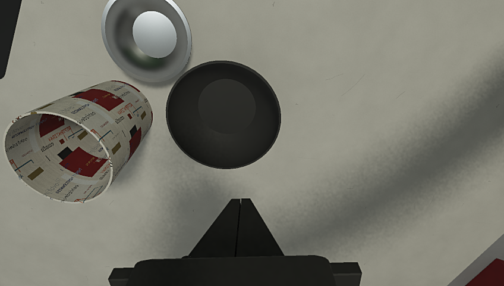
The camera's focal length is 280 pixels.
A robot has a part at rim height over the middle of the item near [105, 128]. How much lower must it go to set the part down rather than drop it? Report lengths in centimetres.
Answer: 10.5 cm
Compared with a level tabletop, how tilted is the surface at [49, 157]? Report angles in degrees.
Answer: 88°
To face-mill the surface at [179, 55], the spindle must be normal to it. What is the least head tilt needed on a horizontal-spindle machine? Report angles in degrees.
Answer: 44°
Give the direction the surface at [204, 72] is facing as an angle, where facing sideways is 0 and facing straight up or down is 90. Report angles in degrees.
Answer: 37°
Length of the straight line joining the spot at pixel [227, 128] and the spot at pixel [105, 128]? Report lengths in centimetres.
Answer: 13.0 cm
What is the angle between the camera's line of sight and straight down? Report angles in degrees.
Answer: 27°
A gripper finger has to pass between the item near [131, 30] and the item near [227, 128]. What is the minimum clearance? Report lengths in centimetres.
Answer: 0.6 cm
